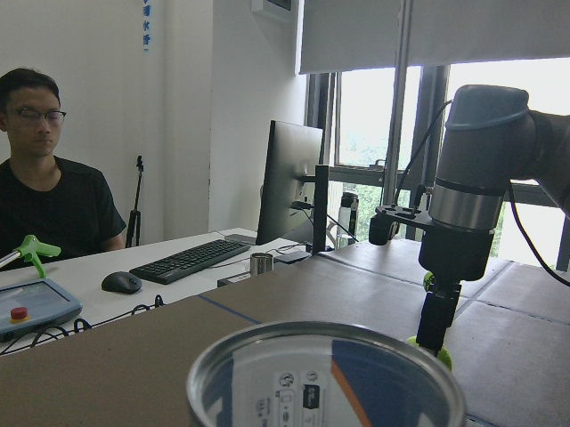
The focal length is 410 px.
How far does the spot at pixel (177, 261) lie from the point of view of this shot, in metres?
The depth is 1.285 metres.
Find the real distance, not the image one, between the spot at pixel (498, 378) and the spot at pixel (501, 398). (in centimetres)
Around 5.3 centimetres.
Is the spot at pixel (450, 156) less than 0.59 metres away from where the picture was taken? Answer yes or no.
Yes.
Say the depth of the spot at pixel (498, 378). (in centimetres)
56.6 centimetres from the camera.
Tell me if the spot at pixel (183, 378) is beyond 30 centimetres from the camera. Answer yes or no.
Yes.
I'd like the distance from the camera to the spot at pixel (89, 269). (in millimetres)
Looks like 1228 millimetres.
